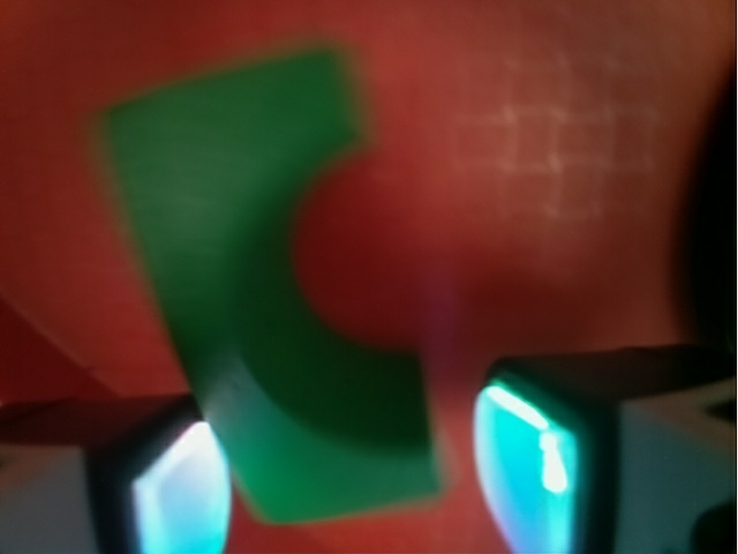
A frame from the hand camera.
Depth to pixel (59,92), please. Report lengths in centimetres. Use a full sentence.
Pixel (59,92) sits 6.3 centimeters from the camera.
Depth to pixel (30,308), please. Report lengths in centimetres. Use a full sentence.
Pixel (30,308) sits 7.6 centimeters from the camera.
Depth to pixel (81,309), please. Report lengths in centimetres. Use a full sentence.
Pixel (81,309) sits 7.4 centimeters from the camera.
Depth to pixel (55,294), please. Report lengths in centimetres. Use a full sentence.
Pixel (55,294) sits 7.5 centimeters from the camera.
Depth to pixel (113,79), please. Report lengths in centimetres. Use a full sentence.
Pixel (113,79) sits 6.3 centimeters from the camera.
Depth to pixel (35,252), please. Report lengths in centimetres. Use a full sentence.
Pixel (35,252) sits 7.3 centimeters from the camera.
